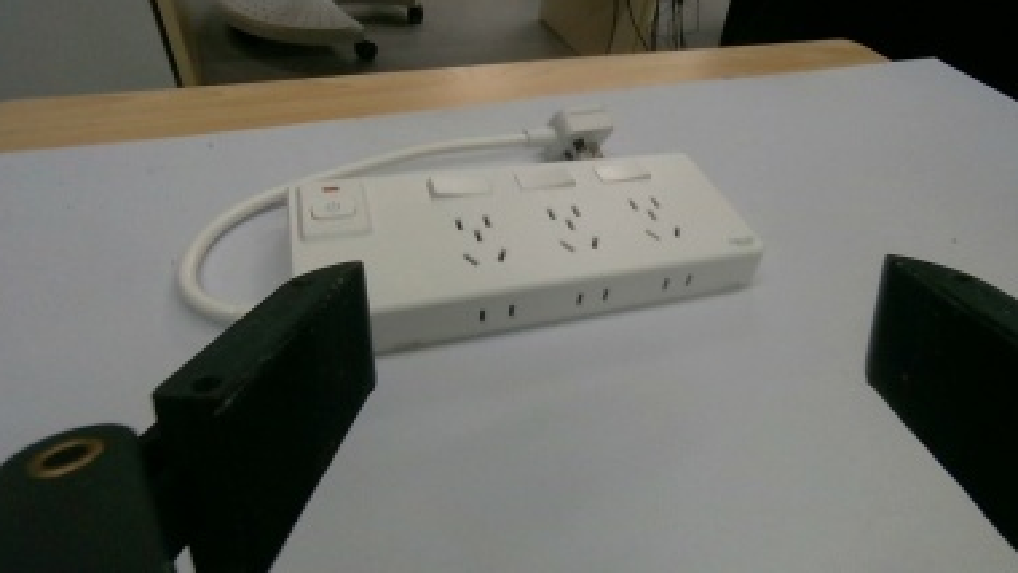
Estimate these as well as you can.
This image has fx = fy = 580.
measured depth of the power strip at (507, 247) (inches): 10
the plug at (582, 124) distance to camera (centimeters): 33
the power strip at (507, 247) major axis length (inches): 8
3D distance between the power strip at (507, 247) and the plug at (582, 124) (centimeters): 11
